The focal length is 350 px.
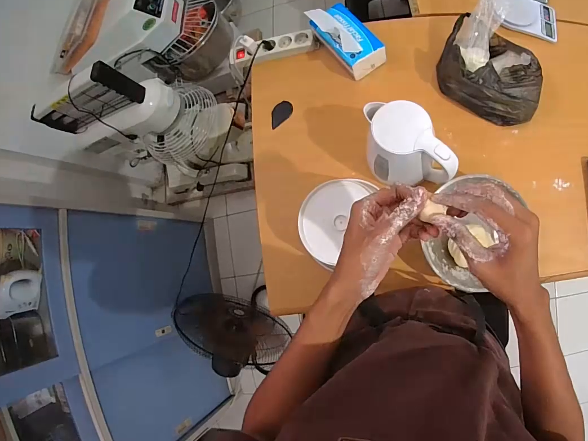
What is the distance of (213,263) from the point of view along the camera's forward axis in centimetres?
161.8

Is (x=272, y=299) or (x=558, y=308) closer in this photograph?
(x=272, y=299)

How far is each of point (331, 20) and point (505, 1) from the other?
1.439 feet

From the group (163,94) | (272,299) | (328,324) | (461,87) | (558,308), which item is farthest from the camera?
(558,308)

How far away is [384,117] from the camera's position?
57.2cm

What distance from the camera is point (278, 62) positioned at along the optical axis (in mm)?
849

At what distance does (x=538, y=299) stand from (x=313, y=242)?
43.7 centimetres

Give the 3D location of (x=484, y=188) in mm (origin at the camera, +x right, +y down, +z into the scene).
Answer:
(174, -34, 288)

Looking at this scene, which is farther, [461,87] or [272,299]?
[272,299]

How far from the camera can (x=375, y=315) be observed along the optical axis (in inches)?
19.06

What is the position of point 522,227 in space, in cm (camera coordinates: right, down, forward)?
(19.8, 0.1, 25.6)

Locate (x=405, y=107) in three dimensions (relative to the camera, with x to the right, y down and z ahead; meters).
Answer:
(0.185, -0.203, 0.564)

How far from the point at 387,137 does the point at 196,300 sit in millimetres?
1011

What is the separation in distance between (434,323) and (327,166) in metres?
0.483

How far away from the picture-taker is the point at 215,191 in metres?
1.684

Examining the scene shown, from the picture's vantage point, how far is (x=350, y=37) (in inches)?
27.94

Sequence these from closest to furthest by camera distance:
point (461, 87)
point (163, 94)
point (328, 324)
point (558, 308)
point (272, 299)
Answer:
point (328, 324)
point (461, 87)
point (272, 299)
point (163, 94)
point (558, 308)

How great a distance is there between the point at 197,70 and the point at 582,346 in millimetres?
2182

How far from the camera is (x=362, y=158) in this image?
0.799 metres

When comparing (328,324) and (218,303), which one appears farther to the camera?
(218,303)

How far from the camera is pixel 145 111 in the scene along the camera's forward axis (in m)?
1.023

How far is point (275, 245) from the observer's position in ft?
2.718

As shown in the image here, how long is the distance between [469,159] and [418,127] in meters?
0.250
